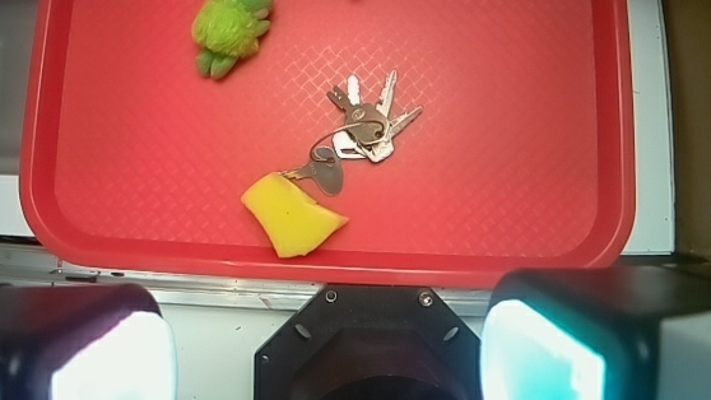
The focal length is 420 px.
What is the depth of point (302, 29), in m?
0.306
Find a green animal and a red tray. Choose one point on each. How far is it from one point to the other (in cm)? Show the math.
Green animal: pixel (231, 21), depth ≈ 28.8 cm
Red tray: pixel (523, 231), depth ≈ 29.0 cm
Difference across the image ≈ 25.1 cm
Depth difference = 29.0 − 28.8 = 0.2 cm
Distance = √(difference across the image² + depth difference²) = √(25.1² + 0.2²) = 25.1 cm
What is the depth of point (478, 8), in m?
0.306
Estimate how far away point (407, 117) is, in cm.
29.6
